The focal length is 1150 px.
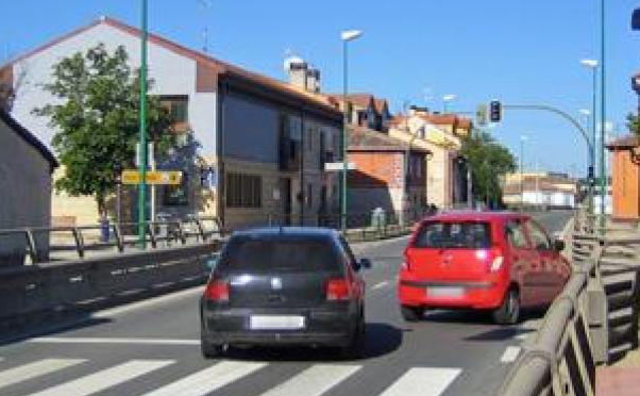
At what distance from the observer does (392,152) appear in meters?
79.1

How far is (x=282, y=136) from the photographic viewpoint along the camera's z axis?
188 ft

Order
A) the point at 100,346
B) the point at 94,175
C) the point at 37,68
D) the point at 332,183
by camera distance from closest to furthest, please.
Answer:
the point at 100,346 → the point at 94,175 → the point at 37,68 → the point at 332,183

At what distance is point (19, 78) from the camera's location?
50048 millimetres

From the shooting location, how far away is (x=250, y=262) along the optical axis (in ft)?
42.6

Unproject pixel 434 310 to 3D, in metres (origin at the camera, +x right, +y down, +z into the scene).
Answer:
(1.72, 1.70, 17.68)

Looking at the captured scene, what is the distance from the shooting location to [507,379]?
4.65 meters

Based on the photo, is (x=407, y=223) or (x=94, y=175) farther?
(x=407, y=223)

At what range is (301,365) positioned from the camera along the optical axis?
12.7 m

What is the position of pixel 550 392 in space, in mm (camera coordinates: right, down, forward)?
(966, 816, 4959)

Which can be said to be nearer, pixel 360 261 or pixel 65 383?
pixel 65 383

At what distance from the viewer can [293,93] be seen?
59.1 m

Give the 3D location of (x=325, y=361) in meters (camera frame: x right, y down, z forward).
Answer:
(0.06, 1.82, 12.98)

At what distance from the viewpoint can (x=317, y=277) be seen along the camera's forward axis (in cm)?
1277

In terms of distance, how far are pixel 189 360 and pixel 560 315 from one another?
720 cm

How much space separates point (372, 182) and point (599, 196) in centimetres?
3401

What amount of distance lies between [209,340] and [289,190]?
47.2 metres

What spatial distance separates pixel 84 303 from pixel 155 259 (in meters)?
3.41

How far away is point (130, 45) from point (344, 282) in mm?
38185

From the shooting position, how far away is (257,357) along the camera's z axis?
1323 cm

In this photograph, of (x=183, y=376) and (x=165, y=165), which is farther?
(x=165, y=165)

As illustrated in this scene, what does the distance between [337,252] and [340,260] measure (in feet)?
0.37

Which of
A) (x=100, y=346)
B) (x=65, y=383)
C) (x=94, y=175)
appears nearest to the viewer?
(x=65, y=383)
